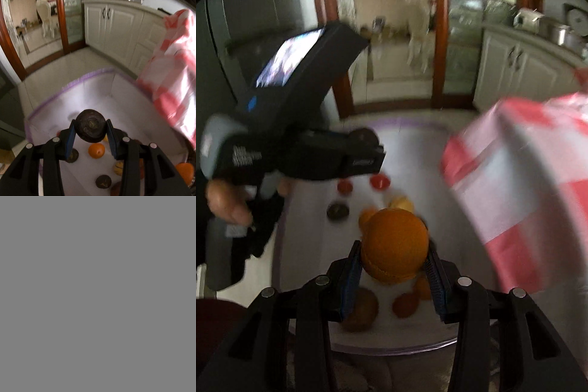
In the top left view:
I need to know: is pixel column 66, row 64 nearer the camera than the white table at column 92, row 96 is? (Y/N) N
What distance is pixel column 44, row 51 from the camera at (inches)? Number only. 51.8
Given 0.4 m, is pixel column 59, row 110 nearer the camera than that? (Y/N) Y
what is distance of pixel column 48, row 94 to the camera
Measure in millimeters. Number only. 864
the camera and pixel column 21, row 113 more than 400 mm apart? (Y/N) Y
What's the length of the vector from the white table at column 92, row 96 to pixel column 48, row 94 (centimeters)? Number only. 79.1
